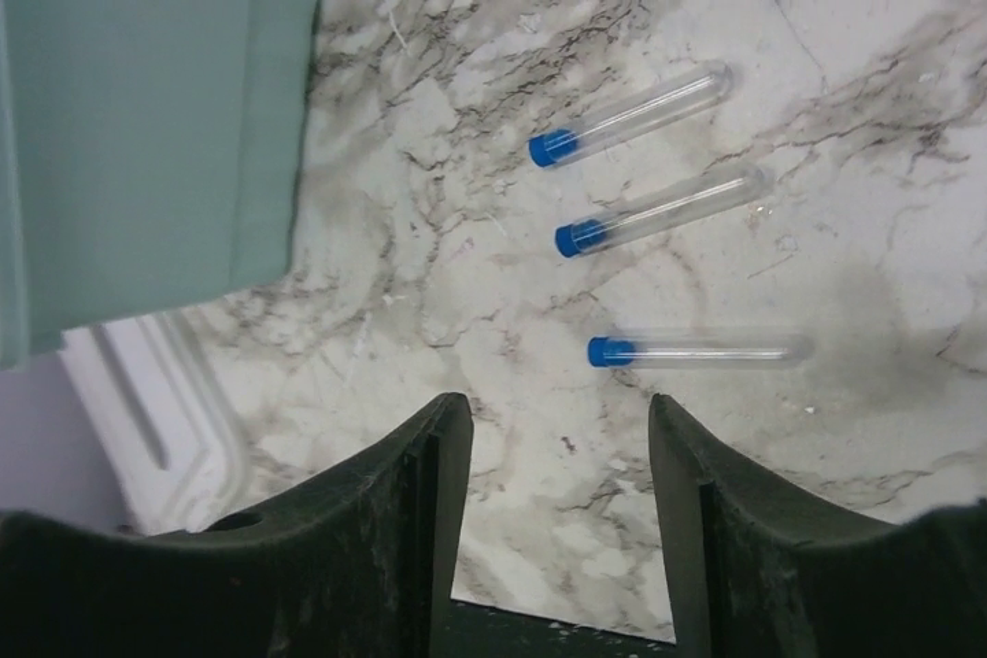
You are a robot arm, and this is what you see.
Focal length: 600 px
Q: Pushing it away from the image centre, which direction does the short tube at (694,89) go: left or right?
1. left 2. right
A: 2
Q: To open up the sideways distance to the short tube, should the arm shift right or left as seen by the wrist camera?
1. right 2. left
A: 2
